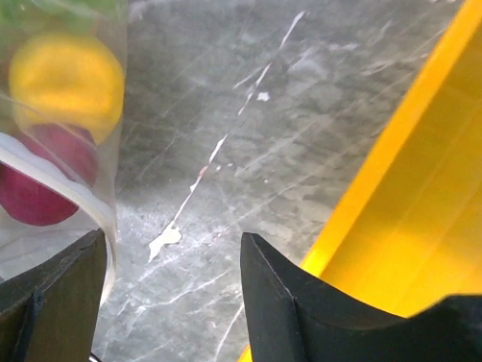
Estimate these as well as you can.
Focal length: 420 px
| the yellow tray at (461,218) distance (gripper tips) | 21.5 centimetres. |
